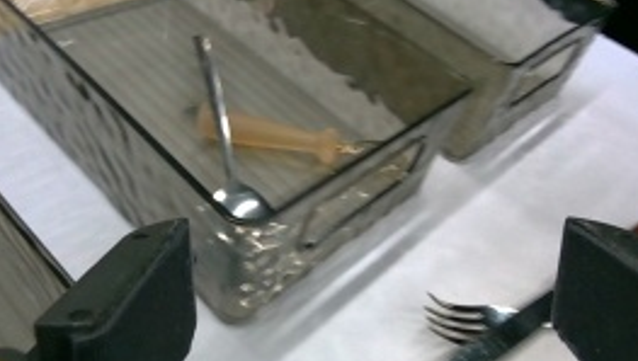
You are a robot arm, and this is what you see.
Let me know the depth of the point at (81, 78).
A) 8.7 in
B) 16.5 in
A

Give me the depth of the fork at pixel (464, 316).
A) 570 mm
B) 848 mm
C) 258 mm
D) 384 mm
C

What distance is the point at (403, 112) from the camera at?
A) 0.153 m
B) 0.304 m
B

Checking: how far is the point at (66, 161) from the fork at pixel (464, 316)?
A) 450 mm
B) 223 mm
B

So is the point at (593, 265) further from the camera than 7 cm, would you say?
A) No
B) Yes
B

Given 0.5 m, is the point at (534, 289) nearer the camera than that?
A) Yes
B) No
A

